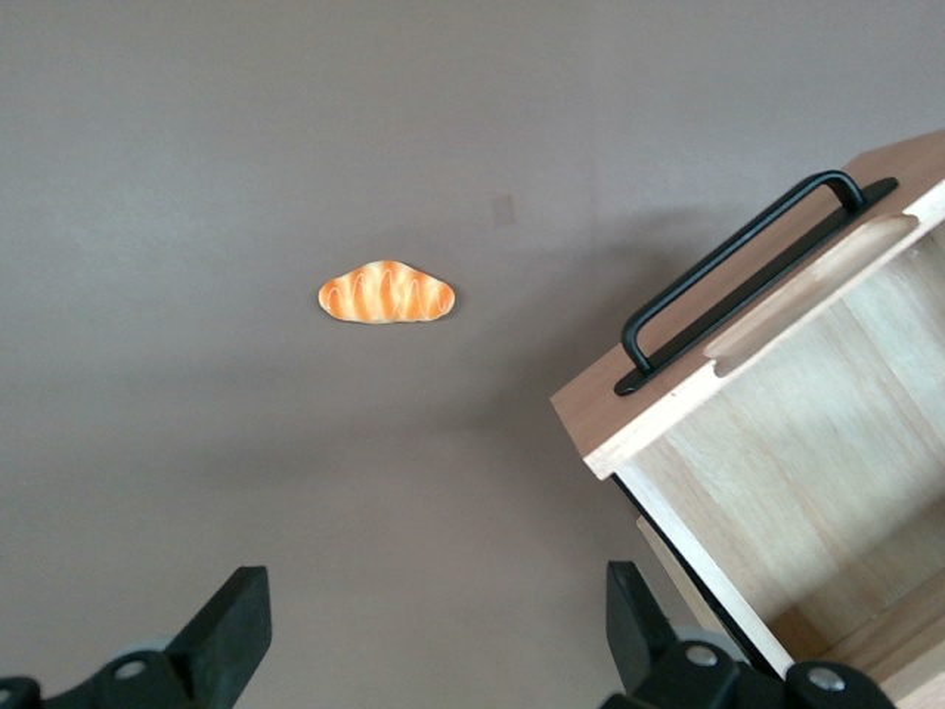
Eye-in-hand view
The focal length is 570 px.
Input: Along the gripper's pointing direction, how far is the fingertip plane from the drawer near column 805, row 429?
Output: Roughly 247 mm ahead of the tips.
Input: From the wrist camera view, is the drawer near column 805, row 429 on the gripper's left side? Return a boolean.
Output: False
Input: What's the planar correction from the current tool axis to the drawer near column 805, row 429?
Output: It's 253 mm to the right and 37 mm down in the gripper's frame.
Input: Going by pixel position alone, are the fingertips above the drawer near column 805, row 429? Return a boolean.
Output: False.
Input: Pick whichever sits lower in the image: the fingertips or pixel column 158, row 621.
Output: Pixel column 158, row 621 is lower in the image.
